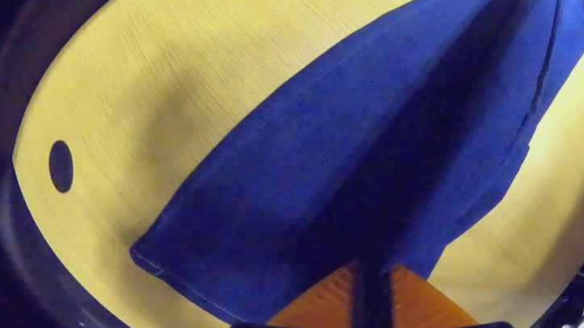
Q: Work out whether the point at (466, 320) or the point at (279, 317) is the more distant one. Reply in plain English.
A: It's the point at (279, 317).
Q: In this picture, how far from the camera is the point at (314, 317)? Reply in plain English.
A: Looks like 9 centimeters.
Q: In this picture, how far from the camera is the point at (296, 311)? Reply in plain English.
A: It's about 9 centimeters away.
Q: Checking: how far is the point at (466, 320) from the point at (296, 311)? Reply in plain English.
A: About 7 centimeters apart.
